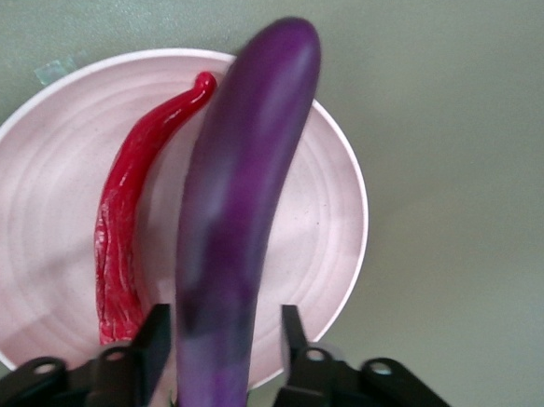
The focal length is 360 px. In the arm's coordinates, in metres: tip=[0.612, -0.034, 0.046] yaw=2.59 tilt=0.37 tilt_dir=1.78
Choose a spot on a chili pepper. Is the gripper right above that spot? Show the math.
Chili pepper: at (119, 308)
Where the gripper would land: (223, 317)
Error right in the picture ~ -0.048 m
Error up in the picture ~ 0.001 m
Picture right, in the arm's axes = (cos(yaw), sin(yaw)) = (cos(2.59), sin(2.59)) = (-0.852, 0.524)
Picture up, in the arm's axes = (-sin(yaw), cos(yaw)) = (-0.524, -0.852)
Move = error right * picture right + error up * picture up = -0.048 * (-0.852, 0.524) + 0.001 * (-0.524, -0.852) = (0.040, -0.026) m
New position = tip + move = (0.612, -0.034) + (0.040, -0.026) = (0.652, -0.060) m
Distance to move = sqrt(0.040**2 + (-0.026)**2) = 0.048 m
Lined up (within 0.02 m)? 0.048 >= 0.02, so no
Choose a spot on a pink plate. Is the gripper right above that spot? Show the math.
Pink plate: at (26, 209)
Where the gripper would land: (223, 317)
Error right in the picture ~ -0.084 m
Error up in the picture ~ 0.049 m
Picture right, in the arm's axes = (cos(yaw), sin(yaw)) = (cos(2.59), sin(2.59)) = (-0.852, 0.524)
Picture up, in the arm's axes = (-sin(yaw), cos(yaw)) = (-0.524, -0.852)
Move = error right * picture right + error up * picture up = -0.084 * (-0.852, 0.524) + 0.049 * (-0.524, -0.852) = (0.046, -0.086) m
New position = tip + move = (0.612, -0.034) + (0.046, -0.086) = (0.658, -0.120) m
Distance to move = sqrt(0.046**2 + (-0.086)**2) = 0.098 m
Lined up (within 0.02 m)? 0.098 >= 0.02, so no
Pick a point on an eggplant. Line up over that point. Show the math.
Eggplant: at (258, 109)
Where the gripper would land: (223, 317)
Error right in the picture ~ 0.023 m
Error up in the picture ~ 0.092 m
Picture right, in the arm's axes = (cos(yaw), sin(yaw)) = (cos(2.59), sin(2.59)) = (-0.852, 0.524)
Picture up, in the arm's axes = (-sin(yaw), cos(yaw)) = (-0.524, -0.852)
Move = error right * picture right + error up * picture up = 0.023 * (-0.852, 0.524) + 0.092 * (-0.524, -0.852) = (-0.068, -0.066) m
New position = tip + move = (0.612, -0.034) + (-0.068, -0.066) = (0.544, -0.100) m
Distance to move = sqrt((-0.068)**2 + (-0.066)**2) = 0.095 m
Lined up before the move (within 0.02 m)? 0.095 >= 0.02, so no
